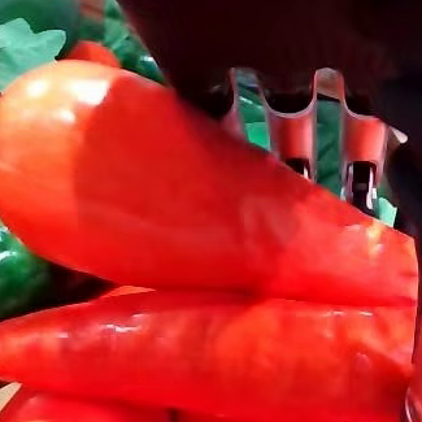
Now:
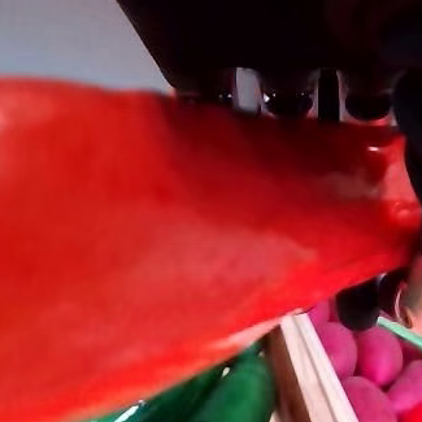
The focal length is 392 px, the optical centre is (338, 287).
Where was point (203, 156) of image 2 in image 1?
moved
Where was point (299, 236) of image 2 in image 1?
moved
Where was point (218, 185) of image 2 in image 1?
moved
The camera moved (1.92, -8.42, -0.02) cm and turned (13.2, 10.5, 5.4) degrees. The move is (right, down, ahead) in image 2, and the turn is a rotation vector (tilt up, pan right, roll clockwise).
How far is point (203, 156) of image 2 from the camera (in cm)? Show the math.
In image 1: it moved, so can't triangulate
Depth by eye ≈ 7.7 cm
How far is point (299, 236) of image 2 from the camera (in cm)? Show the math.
In image 1: it moved, so can't triangulate
Depth by eye ≈ 8.9 cm
